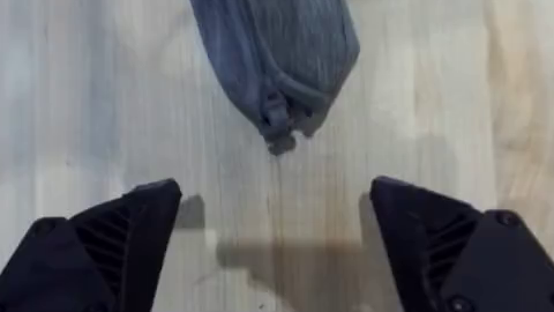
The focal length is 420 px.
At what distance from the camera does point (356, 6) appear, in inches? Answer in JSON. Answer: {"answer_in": 10.3}
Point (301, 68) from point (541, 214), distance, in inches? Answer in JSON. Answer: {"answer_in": 6.9}
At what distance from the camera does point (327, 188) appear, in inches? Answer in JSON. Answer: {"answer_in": 10.1}
